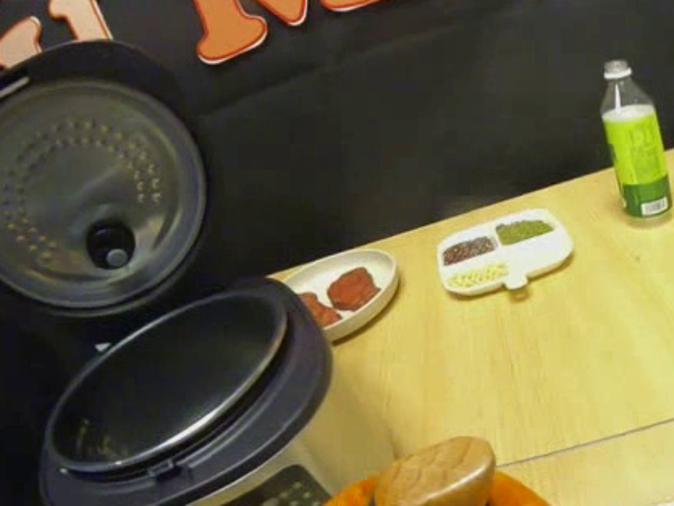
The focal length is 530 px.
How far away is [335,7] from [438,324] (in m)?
0.54

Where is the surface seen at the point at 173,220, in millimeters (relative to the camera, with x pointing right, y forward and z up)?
(-136, 411, 29)

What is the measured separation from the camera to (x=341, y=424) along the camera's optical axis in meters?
0.30

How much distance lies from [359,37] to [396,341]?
0.50 metres

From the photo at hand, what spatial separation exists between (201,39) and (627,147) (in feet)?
2.14

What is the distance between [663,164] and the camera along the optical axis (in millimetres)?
489

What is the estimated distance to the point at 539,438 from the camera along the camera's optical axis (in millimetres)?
327

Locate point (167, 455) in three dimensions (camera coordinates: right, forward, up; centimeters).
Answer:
(-9.5, 24.7, -12.1)

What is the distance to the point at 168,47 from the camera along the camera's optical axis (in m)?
0.76

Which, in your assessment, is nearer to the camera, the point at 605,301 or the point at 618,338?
the point at 618,338

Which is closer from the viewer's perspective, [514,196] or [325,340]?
[325,340]

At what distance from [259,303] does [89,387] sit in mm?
161

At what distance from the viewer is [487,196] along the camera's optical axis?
0.81 metres

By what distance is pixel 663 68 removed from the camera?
0.64 m

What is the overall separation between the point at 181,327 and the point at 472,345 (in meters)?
0.27

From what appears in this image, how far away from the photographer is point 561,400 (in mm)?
352

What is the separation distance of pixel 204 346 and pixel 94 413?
10.7 cm

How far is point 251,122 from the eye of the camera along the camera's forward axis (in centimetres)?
80.8

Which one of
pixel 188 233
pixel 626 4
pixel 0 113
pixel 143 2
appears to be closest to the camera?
pixel 0 113

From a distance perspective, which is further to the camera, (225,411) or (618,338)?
(618,338)

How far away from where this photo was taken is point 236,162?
0.85 metres

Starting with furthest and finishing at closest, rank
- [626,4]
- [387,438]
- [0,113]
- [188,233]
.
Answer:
[626,4], [188,233], [387,438], [0,113]

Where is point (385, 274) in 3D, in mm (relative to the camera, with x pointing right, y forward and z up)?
(64, 684, -32)
